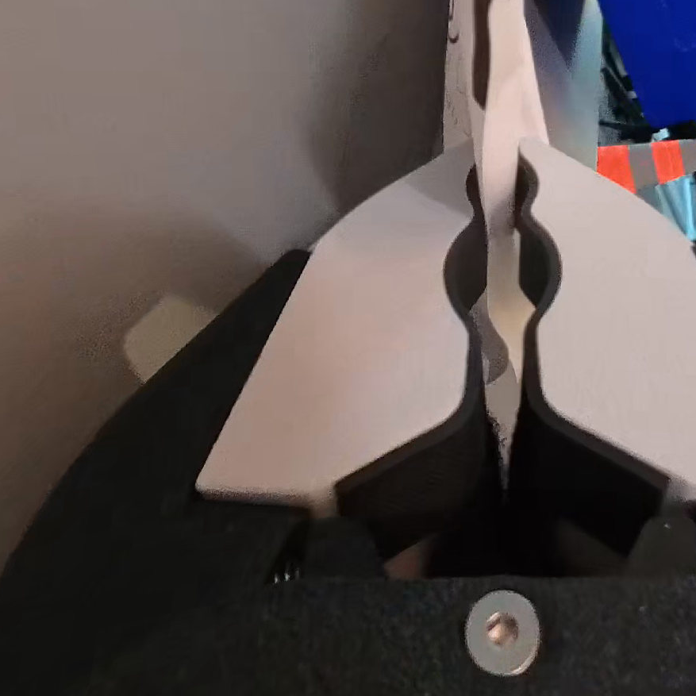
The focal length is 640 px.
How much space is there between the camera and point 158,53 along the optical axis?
0.394 ft

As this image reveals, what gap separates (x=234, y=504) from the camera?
2.90 inches

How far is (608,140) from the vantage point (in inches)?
83.73

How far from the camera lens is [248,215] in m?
0.14

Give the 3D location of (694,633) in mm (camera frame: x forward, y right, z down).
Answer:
(51, 27, 22)

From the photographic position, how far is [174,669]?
2.37 inches

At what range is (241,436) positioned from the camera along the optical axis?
7.9cm

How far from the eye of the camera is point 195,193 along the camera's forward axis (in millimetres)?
126

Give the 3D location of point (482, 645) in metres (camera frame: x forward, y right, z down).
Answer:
(0.057, 0.012, 0.022)

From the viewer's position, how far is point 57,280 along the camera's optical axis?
0.11 meters

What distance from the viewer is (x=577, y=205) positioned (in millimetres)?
96
